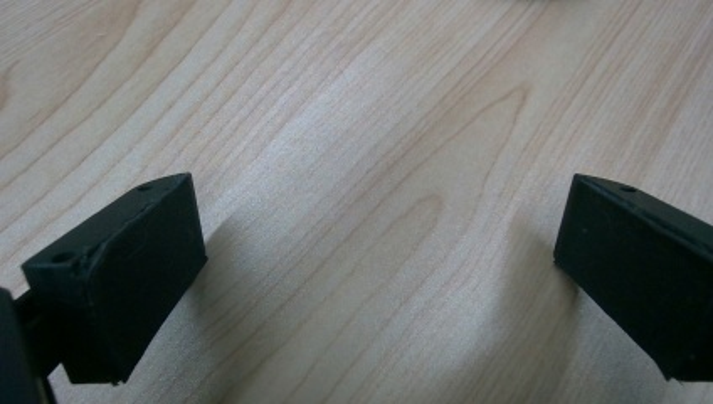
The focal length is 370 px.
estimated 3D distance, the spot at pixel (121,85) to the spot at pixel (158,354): 84 millimetres
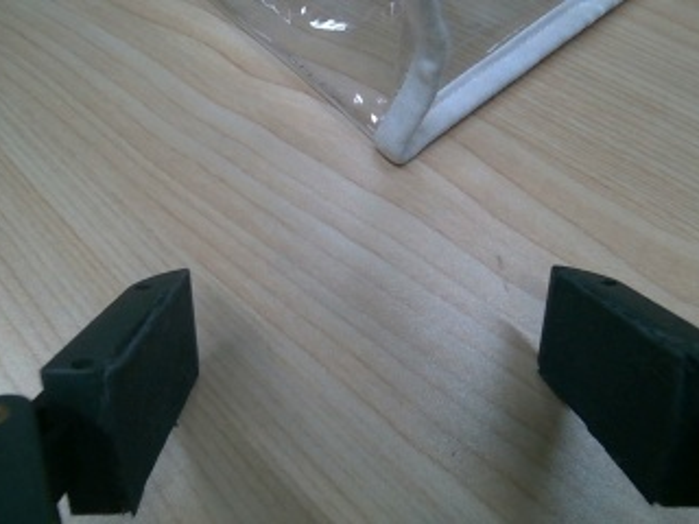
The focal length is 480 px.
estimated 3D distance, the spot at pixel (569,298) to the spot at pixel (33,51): 172 millimetres
